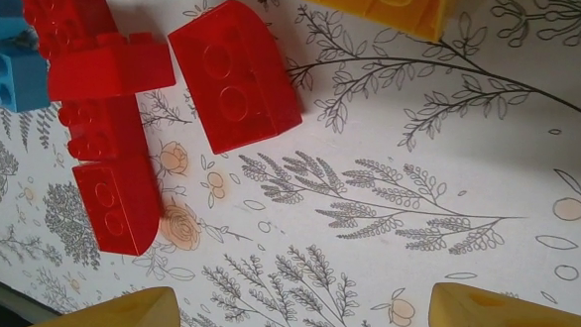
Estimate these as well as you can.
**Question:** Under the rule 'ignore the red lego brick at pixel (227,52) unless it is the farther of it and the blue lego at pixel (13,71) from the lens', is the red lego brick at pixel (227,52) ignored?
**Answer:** Yes.

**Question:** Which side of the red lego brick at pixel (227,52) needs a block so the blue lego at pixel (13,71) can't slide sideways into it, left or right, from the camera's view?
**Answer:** Left.

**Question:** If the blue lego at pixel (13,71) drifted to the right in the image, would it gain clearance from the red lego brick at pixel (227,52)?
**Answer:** No.

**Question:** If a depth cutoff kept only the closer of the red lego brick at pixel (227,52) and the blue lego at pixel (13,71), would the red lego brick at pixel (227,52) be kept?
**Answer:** Yes.

